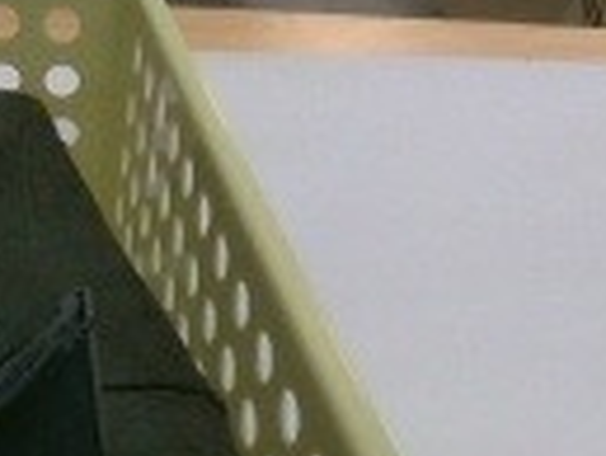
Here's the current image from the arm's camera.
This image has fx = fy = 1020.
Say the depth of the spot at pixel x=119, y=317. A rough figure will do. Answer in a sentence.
The spot at pixel x=119, y=317 has a depth from the camera of 8 in.

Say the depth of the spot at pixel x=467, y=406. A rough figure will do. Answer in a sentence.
The spot at pixel x=467, y=406 has a depth from the camera of 11 in.

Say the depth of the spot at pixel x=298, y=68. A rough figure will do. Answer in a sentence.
The spot at pixel x=298, y=68 has a depth from the camera of 18 in.

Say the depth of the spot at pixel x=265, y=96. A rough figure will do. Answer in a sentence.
The spot at pixel x=265, y=96 has a depth from the camera of 17 in.

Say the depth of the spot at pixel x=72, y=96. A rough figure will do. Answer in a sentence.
The spot at pixel x=72, y=96 has a depth from the camera of 11 in.

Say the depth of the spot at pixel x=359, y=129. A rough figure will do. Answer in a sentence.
The spot at pixel x=359, y=129 has a depth from the camera of 16 in.

